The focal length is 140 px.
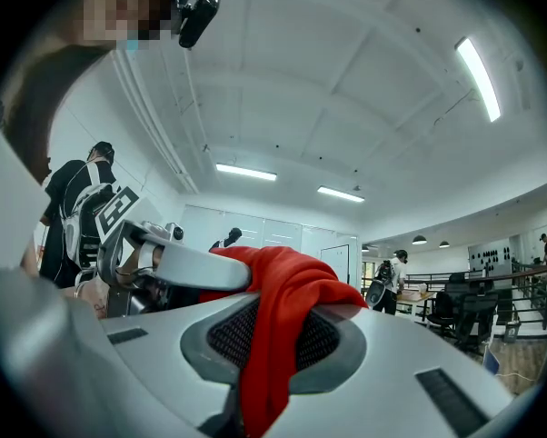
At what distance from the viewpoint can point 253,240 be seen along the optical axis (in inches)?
143.54

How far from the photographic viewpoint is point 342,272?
2588 mm

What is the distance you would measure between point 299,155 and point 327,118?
1.18 m

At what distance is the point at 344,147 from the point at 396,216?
2442 millimetres

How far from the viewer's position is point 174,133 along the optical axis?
2.56 m

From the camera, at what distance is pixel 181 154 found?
301.5 cm

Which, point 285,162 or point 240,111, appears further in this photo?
point 285,162

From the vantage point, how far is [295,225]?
13.105 feet

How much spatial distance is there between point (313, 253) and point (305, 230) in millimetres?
743

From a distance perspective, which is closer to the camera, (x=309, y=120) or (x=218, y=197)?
(x=309, y=120)

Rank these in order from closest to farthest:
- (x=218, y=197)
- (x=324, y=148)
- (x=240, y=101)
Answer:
(x=240, y=101)
(x=324, y=148)
(x=218, y=197)

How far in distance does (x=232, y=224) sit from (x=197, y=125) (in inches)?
102.91

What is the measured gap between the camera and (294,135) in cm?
276.8

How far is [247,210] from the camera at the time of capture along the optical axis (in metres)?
3.84

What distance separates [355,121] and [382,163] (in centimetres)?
148.9

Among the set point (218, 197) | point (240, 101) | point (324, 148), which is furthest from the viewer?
point (218, 197)

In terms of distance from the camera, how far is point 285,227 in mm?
3923

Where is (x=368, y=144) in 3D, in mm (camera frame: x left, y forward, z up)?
(-2143, 2531, 1694)

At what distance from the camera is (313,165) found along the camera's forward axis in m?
3.31

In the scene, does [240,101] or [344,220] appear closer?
[240,101]

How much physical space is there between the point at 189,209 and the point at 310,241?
3619mm

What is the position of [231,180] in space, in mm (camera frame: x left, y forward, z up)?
(1265, 3943, 1161)

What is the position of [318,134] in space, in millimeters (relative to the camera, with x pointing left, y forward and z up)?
(-968, 2637, 1827)
